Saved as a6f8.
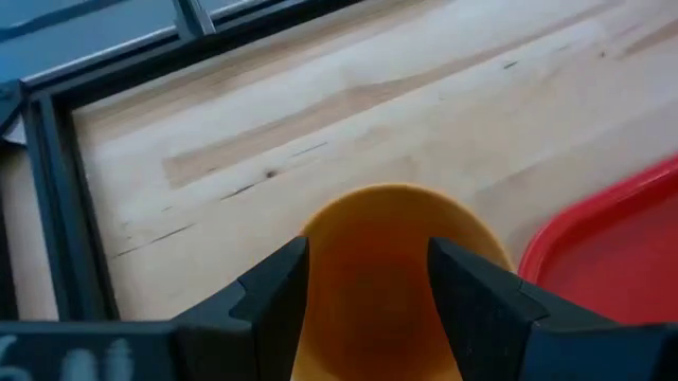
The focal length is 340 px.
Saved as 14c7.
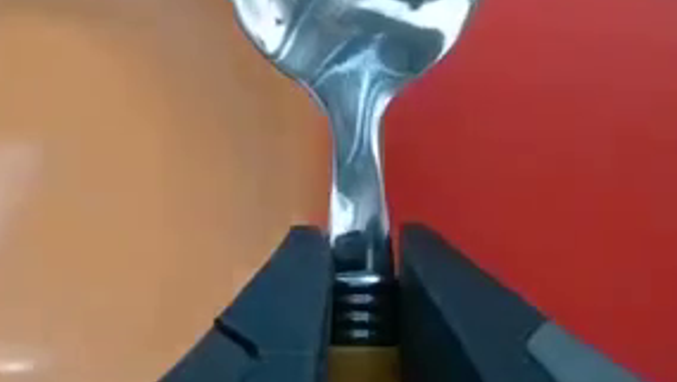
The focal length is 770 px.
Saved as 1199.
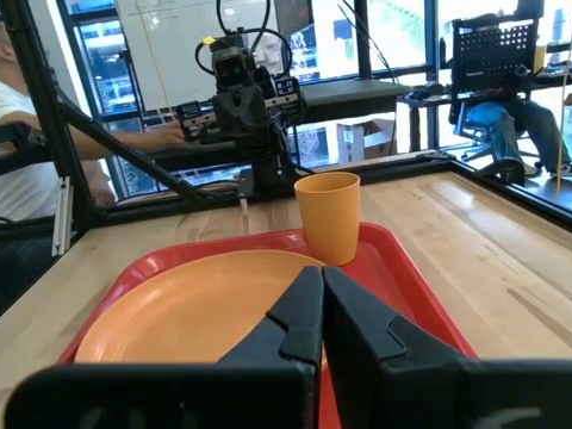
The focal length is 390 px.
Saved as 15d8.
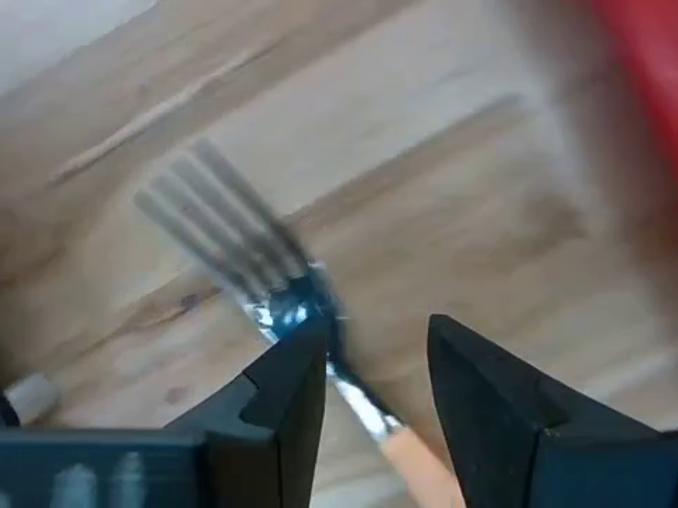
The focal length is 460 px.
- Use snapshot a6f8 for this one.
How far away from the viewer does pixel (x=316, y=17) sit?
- 0.283 m.
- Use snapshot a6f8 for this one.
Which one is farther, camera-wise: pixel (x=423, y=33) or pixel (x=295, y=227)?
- Pixel (x=423, y=33).
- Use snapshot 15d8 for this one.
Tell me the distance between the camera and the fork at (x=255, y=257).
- 0.130 m.
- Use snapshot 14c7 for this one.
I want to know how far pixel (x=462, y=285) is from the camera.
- 0.086 m.
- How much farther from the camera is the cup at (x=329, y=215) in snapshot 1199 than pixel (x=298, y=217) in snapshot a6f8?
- 0.243 m.
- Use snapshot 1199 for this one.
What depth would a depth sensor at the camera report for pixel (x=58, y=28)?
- 3.023 m.
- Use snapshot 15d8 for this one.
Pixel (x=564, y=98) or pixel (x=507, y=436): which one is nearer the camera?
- Pixel (x=507, y=436).
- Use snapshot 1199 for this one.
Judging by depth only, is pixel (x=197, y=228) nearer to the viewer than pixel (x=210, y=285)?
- No.
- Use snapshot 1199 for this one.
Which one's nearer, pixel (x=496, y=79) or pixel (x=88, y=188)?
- Pixel (x=88, y=188).
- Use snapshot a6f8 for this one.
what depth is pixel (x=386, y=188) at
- 0.123 m.
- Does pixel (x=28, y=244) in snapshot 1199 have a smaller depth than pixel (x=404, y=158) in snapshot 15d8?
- No.
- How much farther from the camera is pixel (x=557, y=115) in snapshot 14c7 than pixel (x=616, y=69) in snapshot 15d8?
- 0.067 m.
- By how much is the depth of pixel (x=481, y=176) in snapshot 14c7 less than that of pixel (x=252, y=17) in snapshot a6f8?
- 0.084 m.
